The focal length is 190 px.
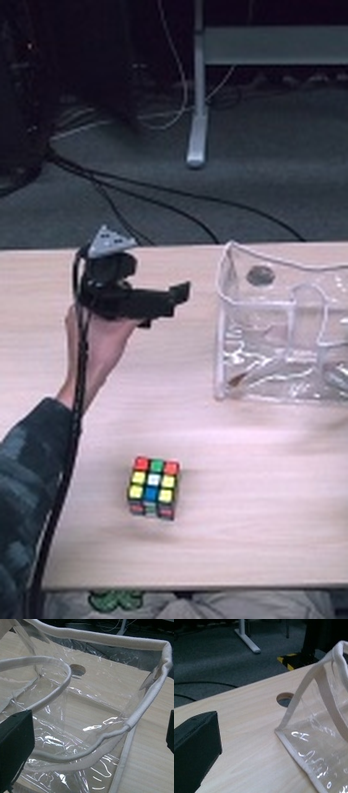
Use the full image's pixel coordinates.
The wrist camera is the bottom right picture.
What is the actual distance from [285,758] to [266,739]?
0.159 feet

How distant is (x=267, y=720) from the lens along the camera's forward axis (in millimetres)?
359

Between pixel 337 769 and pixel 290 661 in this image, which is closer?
pixel 337 769

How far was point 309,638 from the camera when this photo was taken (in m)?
1.515

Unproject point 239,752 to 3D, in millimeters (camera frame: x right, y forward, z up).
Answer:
(-33, 308, -74)

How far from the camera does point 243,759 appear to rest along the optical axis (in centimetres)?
29.9

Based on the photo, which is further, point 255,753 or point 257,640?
point 257,640

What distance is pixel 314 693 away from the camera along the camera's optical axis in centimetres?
42.1

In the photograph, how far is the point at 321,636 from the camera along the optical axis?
1452 millimetres

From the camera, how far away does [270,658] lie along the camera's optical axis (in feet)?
5.786

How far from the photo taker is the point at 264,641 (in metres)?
2.007

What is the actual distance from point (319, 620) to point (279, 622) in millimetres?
1140

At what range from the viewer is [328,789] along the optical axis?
25.8 centimetres

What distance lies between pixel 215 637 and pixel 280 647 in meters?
0.664

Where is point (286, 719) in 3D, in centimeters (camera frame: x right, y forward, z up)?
(4.4, 32.1, -2.4)

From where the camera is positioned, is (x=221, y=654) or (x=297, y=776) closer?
(x=297, y=776)

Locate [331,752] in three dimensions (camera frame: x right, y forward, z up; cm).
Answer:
(12.0, 30.3, -8.0)

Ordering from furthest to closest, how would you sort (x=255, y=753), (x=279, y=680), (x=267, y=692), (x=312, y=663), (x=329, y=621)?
(x=312, y=663)
(x=329, y=621)
(x=279, y=680)
(x=267, y=692)
(x=255, y=753)

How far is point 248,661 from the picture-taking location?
169.4 cm

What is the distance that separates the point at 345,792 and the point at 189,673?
1.482 metres

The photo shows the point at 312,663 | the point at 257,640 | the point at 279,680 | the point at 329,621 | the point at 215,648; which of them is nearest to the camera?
the point at 279,680

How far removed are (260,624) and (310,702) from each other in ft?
7.084

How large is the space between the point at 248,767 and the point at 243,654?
1.609m
